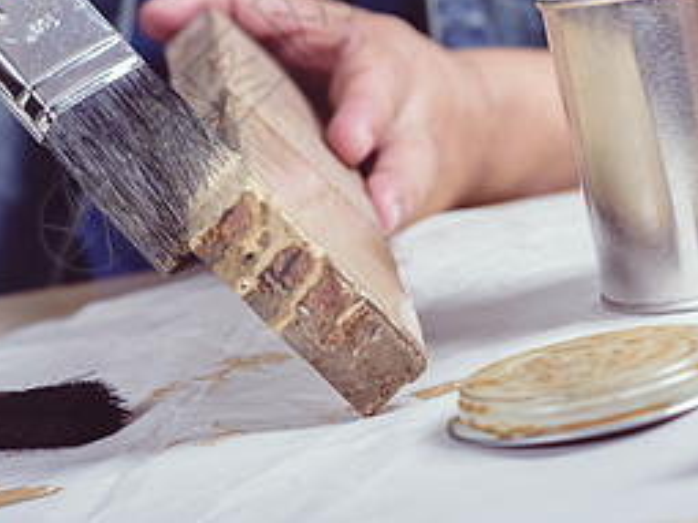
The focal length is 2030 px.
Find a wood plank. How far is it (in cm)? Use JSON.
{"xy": [296, 220], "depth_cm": 68.0}
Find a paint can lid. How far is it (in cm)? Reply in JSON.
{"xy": [595, 384], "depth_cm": 63.7}
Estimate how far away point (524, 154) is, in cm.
112.2
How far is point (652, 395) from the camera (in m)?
0.633
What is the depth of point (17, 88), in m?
0.705
